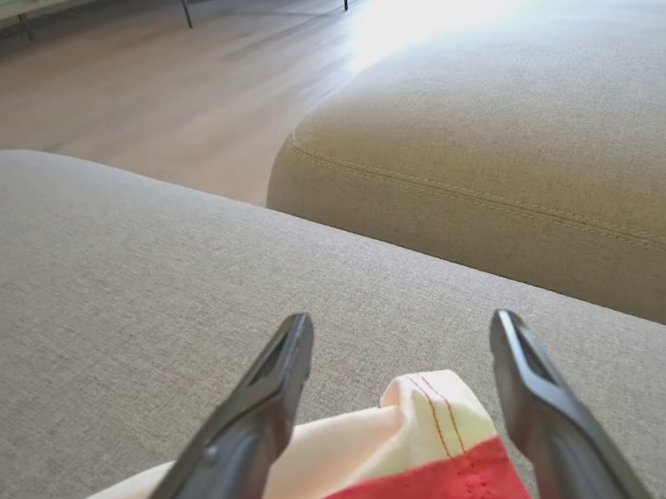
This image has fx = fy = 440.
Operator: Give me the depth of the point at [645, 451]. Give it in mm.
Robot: Approx. 130 millimetres.
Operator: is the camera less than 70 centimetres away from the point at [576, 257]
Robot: Yes.
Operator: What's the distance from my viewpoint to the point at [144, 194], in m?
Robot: Approx. 0.302 metres.
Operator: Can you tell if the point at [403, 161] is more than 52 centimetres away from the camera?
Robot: No.
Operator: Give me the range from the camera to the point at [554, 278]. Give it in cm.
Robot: Approx. 28.8 centimetres.
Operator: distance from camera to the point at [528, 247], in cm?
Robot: Approx. 29.5 centimetres.
